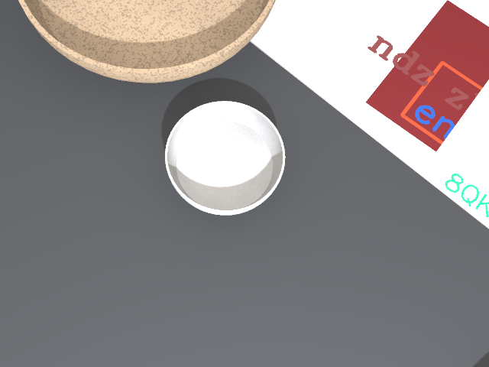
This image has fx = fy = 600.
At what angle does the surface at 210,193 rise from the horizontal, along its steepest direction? 0°
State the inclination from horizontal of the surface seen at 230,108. 82°
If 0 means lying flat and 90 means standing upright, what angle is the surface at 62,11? 0°
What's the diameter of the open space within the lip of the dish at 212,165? 2 inches
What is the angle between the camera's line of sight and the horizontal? 70°
